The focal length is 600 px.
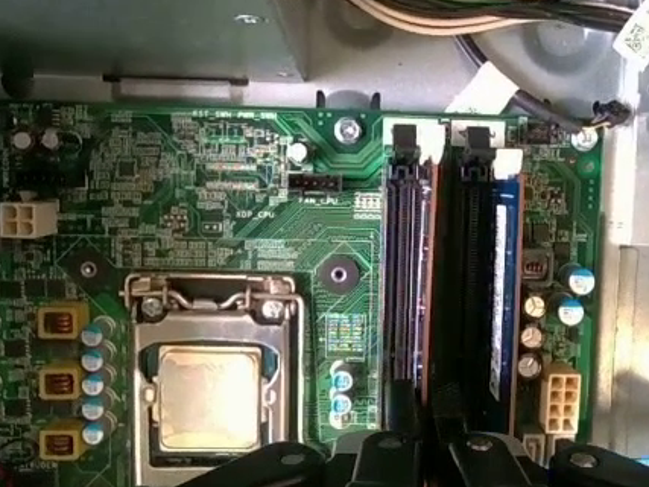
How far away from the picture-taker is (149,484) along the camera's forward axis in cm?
19.0

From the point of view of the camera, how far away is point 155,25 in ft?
0.389

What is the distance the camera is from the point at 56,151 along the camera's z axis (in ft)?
0.596

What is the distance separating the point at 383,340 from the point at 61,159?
0.357ft

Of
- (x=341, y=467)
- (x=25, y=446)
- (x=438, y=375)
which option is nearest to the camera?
(x=341, y=467)

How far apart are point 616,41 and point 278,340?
127 millimetres

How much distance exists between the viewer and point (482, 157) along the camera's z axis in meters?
0.158

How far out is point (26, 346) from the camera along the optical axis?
189mm

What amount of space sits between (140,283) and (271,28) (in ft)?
0.312

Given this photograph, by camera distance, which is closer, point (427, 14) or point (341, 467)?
point (341, 467)

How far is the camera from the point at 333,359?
0.187 metres

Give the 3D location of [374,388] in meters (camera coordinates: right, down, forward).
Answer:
(0.016, 0.045, 0.187)

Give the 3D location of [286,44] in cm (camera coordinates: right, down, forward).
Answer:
(-0.8, -4.4, 13.3)

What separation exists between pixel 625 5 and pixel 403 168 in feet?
0.293

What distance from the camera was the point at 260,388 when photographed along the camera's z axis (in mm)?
185

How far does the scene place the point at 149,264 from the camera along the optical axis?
0.185 m

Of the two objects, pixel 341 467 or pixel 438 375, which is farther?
pixel 438 375
